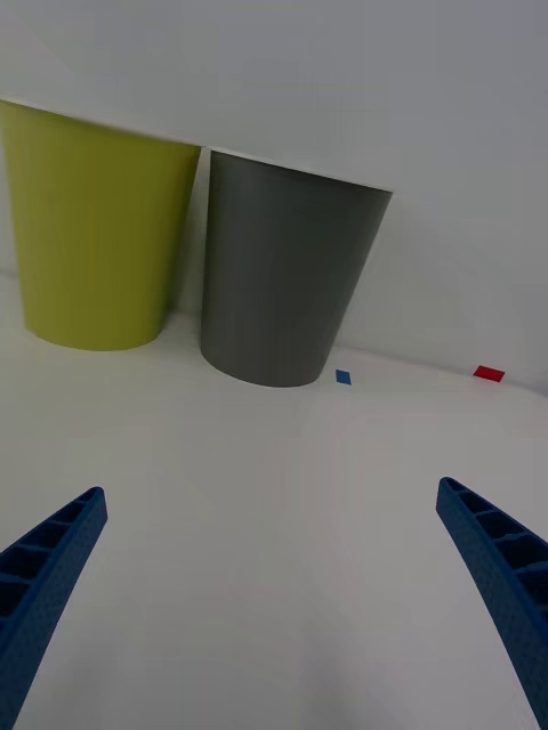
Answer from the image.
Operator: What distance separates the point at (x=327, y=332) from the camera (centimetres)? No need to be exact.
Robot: 51 cm from the camera.
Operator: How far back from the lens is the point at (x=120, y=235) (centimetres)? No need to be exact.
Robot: It's about 44 cm away.
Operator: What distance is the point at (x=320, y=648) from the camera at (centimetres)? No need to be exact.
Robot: 24 cm or so.
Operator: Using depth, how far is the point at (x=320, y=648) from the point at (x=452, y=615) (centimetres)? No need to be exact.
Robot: Looks like 10 cm.
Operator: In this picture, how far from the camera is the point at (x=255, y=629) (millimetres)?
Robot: I'd say 245 mm.
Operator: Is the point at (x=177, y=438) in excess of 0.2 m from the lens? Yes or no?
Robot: yes
